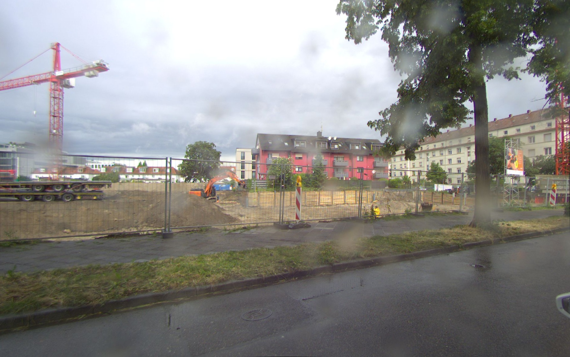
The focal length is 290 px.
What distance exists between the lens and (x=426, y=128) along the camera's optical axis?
11.1 meters

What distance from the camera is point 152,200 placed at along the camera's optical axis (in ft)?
96.0

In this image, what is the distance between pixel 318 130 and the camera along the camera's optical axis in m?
77.0

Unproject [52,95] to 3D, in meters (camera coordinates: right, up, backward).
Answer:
(-59.13, 20.66, -73.66)

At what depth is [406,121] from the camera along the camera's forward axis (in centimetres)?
951

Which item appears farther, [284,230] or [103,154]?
[284,230]

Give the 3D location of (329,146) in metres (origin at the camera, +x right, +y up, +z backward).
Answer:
(10.29, 8.04, -71.94)

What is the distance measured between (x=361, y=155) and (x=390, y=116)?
2610 inches

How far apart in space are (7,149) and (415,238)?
31.1 feet

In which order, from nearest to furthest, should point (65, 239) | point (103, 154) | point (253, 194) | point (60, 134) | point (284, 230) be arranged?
point (103, 154)
point (284, 230)
point (65, 239)
point (253, 194)
point (60, 134)

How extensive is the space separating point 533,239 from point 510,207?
10967 millimetres

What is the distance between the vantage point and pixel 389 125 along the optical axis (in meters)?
9.60

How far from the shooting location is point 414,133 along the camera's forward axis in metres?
8.87

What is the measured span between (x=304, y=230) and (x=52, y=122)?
90396mm

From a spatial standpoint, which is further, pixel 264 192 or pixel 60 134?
pixel 60 134

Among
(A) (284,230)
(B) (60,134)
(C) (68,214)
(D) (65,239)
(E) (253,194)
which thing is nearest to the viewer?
(A) (284,230)

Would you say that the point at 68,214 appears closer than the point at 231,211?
Yes

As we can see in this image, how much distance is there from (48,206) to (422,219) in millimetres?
29064

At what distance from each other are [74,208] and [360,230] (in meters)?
27.0

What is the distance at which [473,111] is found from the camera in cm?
969

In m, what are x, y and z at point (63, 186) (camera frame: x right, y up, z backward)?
(-20.64, -0.55, -26.98)

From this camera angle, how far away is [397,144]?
10007 mm

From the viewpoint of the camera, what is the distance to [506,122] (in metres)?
76.8
